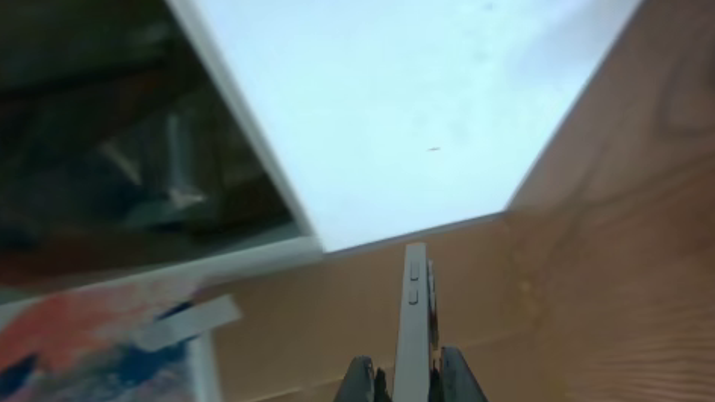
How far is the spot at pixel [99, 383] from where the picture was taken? 90.7cm
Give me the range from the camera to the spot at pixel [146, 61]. 110.2cm
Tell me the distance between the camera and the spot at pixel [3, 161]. 105.3cm
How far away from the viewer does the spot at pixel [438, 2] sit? 36.7cm
